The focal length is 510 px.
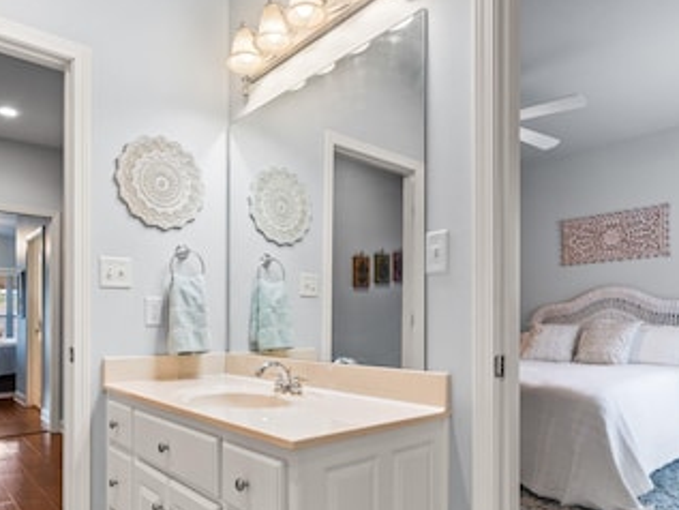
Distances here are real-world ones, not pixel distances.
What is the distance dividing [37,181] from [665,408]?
208 inches

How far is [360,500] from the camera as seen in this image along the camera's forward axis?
1.16m

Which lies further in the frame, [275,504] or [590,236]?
[590,236]

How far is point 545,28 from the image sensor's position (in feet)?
10.2

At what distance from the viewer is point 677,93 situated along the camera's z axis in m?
3.92

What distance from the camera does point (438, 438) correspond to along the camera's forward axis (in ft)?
4.52

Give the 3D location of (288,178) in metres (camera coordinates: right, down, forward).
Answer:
(-0.22, -0.30, 2.19)

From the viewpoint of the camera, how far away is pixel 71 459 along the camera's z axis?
1910mm

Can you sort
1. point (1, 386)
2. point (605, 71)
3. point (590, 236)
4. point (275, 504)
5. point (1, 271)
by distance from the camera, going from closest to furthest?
point (275, 504) < point (605, 71) < point (590, 236) < point (1, 386) < point (1, 271)

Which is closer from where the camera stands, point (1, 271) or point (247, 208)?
point (247, 208)

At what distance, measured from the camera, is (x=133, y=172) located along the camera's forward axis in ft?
7.13

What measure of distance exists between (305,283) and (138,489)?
97cm

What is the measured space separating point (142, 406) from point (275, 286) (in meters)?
0.76

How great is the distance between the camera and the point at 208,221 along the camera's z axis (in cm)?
242

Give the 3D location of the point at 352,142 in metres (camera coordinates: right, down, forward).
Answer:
(0.04, -0.39, 1.90)

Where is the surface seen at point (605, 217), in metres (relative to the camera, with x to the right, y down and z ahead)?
(2.48, -0.32, 4.90)

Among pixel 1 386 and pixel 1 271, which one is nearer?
pixel 1 386

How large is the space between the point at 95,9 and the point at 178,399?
5.37 ft

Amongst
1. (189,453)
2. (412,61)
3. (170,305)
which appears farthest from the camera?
(170,305)

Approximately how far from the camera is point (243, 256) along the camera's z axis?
7.79ft

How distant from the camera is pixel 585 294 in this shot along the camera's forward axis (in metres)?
4.87

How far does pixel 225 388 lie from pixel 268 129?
3.70 feet

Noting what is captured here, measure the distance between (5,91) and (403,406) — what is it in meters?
3.74
